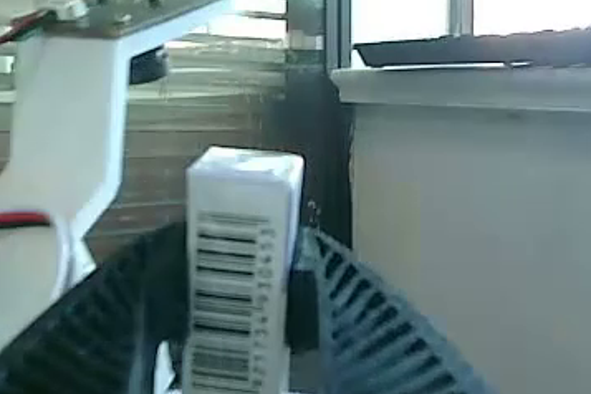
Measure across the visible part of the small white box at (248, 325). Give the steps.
Physical size ≈ 1.6 cm
Edge pixels: (189, 322), (285, 328)
Apparent size = sqrt((285 - 189)^2 + (328 - 322)^2) = 96 px
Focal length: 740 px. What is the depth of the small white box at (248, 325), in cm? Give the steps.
Depth = focal length * physical size / apparent size = 740 * 1.6 / 96 = 12.3 cm
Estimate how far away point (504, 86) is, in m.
0.54
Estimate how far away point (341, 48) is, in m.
0.78
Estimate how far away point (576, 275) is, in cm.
54.0
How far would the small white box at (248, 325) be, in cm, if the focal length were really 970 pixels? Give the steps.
Depth = focal length * physical size / apparent size = 970 * 1.6 / 96 = 16.2 cm
